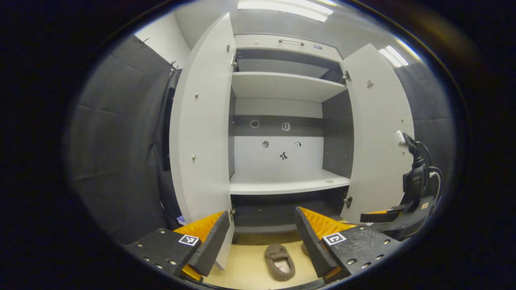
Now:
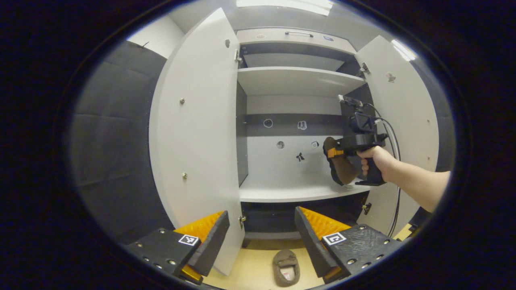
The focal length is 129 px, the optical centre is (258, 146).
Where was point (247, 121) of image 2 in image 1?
[235, 121]
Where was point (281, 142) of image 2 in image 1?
[266, 142]
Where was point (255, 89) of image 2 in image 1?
[244, 92]
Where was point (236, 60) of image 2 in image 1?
[232, 64]
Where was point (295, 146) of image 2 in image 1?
[279, 146]
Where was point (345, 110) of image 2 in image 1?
[326, 113]
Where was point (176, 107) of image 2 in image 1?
[192, 101]
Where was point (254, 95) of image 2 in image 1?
[243, 97]
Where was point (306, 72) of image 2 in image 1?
[293, 79]
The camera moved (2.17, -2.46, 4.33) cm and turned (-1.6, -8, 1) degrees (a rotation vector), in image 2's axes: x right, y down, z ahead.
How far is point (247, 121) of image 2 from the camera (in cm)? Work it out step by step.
Match in image 1: (235, 121)
Lens distortion: small
With the camera's turn undone = (235, 121) rotated by (1.6, 8, -1) degrees = (253, 118)
Shift in x = 253 − 247 = 6 px, too small to triangulate
Depth ≈ 59.0 cm
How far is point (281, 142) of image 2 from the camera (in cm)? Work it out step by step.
Match in image 1: (266, 142)
Lens distortion: small
With the camera's turn undone = (266, 142) rotated by (1.6, 8, -1) degrees = (284, 138)
Shift in y = 138 − 142 = -4 px, too small to triangulate
Depth ≈ 58.5 cm
